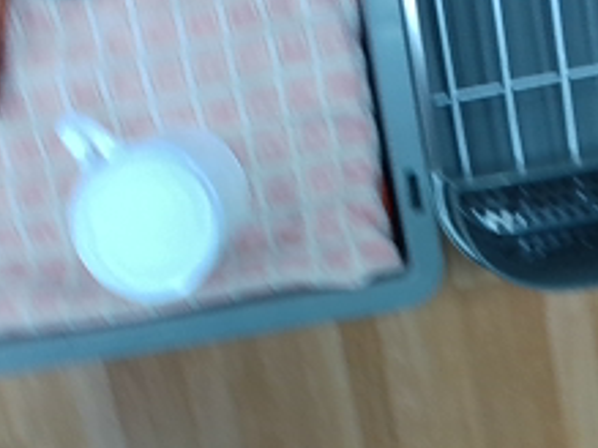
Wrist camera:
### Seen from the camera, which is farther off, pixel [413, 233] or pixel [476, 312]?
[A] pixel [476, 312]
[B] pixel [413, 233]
[A] pixel [476, 312]

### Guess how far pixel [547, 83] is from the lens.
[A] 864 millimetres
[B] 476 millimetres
[B] 476 millimetres

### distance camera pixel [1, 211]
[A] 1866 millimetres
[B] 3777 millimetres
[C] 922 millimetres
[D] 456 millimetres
[D] 456 millimetres

